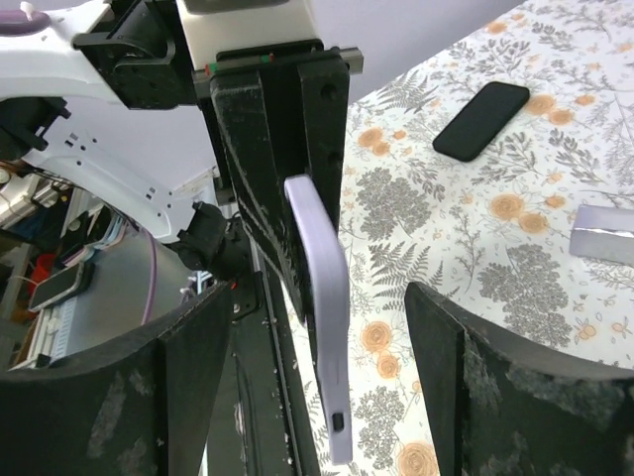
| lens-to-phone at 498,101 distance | 23.1 inches |
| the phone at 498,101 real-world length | 5.9 inches |
